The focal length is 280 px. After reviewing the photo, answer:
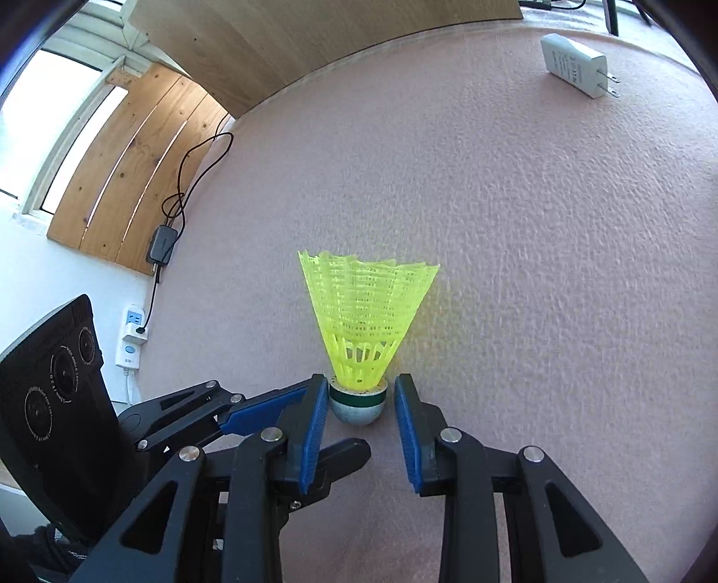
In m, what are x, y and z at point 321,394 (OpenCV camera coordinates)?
(-0.014, 0.031, 0.098)

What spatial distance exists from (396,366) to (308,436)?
0.07 metres

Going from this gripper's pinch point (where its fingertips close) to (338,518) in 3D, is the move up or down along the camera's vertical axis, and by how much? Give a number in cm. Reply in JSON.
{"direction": "down", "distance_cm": 8.1}

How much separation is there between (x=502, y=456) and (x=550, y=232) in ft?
0.33

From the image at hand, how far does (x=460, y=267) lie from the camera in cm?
12.6

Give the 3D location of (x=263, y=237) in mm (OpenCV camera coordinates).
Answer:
(-85, -65, 226)

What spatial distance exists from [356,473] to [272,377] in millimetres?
86

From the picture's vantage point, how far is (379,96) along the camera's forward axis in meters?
0.20

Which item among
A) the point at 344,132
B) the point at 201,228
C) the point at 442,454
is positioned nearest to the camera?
the point at 442,454

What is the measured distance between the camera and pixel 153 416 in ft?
0.37

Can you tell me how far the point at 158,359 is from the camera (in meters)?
0.33

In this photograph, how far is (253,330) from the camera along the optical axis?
0.20 meters

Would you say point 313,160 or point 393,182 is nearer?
point 393,182

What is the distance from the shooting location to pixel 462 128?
141 millimetres

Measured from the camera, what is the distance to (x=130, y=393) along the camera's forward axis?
0.40m

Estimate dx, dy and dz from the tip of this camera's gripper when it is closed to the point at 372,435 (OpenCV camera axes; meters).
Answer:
(0.005, 0.026, 0.000)

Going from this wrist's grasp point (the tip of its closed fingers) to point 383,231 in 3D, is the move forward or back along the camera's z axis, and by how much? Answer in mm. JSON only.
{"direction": "forward", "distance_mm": 26}

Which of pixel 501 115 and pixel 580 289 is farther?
pixel 501 115

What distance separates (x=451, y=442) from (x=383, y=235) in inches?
4.68

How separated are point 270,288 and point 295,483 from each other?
162 mm

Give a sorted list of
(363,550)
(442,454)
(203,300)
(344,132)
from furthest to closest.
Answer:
(203,300) → (344,132) → (363,550) → (442,454)

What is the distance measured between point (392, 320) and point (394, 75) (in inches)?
9.73

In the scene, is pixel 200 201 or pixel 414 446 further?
pixel 200 201

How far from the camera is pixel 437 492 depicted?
0.06 metres

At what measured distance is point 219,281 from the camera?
253 mm

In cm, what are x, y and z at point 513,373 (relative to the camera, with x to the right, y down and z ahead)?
(6.4, 2.6, 10.1)

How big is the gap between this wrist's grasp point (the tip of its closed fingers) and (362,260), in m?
0.07
